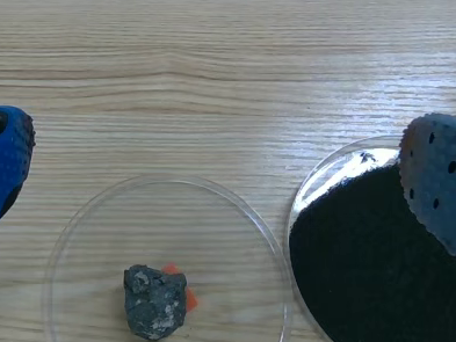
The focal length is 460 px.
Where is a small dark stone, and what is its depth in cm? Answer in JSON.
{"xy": [157, 302], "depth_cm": 15.9}
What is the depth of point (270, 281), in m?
0.18
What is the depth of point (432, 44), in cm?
21.8
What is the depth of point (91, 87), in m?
0.22
